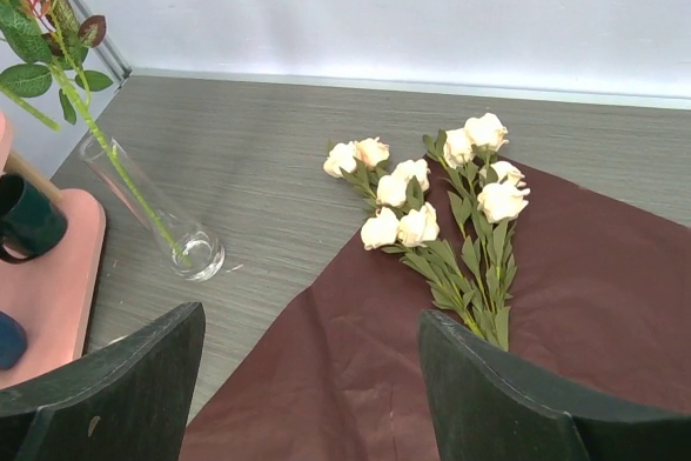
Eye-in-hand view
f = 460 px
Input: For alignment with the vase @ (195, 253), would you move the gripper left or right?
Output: Left
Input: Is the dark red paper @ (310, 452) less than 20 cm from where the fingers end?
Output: No
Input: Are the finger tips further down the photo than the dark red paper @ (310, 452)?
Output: No
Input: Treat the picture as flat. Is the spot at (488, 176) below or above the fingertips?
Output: Above
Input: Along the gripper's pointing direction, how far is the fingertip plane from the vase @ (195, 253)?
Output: 28.5 cm
